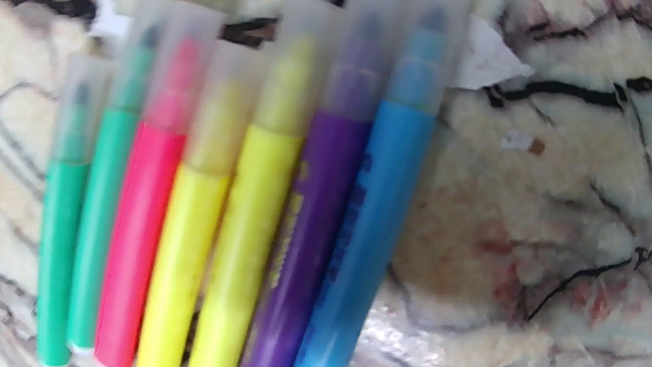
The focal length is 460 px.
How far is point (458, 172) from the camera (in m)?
0.119
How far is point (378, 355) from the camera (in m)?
0.130
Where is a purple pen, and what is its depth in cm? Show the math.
Position in the image: (331, 156)
Opposite edges: (291, 185), (346, 202)
Size in pixels = √((346 - 291)² + (202 - 185)²) = 58 px
Actual size ≈ 1.4 cm
Distance from the camera = focal length × actual size / size in pixels = 460 × 1.4 / 58 = 11.1 cm
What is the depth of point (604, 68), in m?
0.106
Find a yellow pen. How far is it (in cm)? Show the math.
Position in the image: (307, 34)
Opposite edges: (231, 189), (282, 204)
Size in pixels = √((282 - 231)² + (204 - 189)²) = 53 px
Actual size ≈ 1.4 cm
Distance from the camera = focal length × actual size / size in pixels = 460 × 1.4 / 53 = 12.2 cm
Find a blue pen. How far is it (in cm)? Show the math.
Position in the image: (437, 22)
Opposite edges: (354, 186), (409, 203)
Size in pixels = √((409 - 354)² + (203 - 186)²) = 58 px
Actual size ≈ 1.4 cm
Distance from the camera = focal length × actual size / size in pixels = 460 × 1.4 / 58 = 11.1 cm
